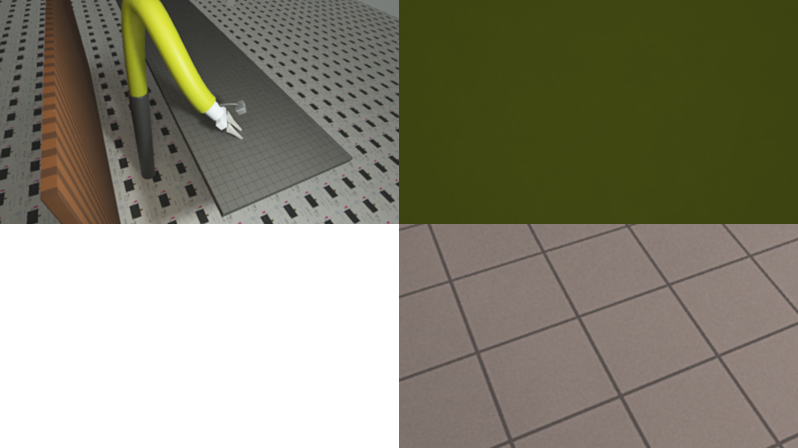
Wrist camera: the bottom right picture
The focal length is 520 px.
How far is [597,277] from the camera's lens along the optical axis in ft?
0.550

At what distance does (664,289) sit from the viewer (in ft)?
0.535

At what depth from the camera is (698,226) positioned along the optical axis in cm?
18.0

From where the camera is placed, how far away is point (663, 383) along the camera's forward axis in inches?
5.59

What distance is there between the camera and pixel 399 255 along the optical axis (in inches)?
7.02

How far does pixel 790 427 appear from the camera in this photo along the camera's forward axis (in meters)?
0.131

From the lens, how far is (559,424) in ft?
0.447

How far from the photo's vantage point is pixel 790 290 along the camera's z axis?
16.0cm

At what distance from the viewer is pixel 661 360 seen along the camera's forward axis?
14.7 cm
